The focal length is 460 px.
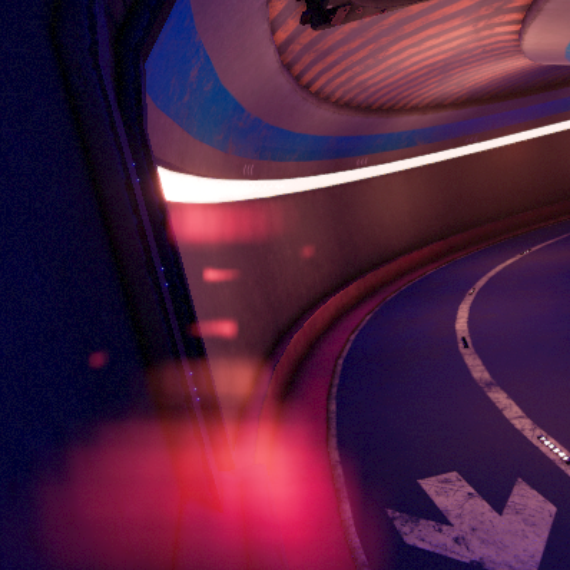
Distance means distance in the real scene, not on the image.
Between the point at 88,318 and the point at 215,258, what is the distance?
11835 mm

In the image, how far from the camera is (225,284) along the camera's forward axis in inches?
580

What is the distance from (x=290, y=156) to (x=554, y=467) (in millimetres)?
17834

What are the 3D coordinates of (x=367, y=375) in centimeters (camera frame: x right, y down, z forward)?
(302, 352, 1825)

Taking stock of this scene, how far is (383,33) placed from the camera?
1735cm

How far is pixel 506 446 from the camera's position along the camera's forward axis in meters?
12.0

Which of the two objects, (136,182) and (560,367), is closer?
(136,182)

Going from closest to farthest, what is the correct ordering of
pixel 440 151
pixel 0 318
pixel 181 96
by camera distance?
1. pixel 0 318
2. pixel 181 96
3. pixel 440 151

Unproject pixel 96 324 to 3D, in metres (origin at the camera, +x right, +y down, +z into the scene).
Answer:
(-1.13, 0.23, 2.59)

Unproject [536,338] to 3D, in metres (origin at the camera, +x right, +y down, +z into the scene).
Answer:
(9.13, 2.03, 18.62)

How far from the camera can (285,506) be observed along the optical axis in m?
10.8

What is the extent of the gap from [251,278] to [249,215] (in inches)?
123

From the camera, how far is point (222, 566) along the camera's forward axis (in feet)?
10.8

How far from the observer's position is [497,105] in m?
40.5

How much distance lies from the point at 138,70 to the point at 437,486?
10.4 m

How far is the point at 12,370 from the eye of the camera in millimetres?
1501

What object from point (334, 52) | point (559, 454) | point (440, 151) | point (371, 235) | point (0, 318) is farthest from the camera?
point (440, 151)

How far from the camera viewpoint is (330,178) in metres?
31.3

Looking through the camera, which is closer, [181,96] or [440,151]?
[181,96]

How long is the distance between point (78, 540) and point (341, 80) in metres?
22.5

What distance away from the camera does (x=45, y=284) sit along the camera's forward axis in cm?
198

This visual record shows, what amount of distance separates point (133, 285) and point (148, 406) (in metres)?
0.97
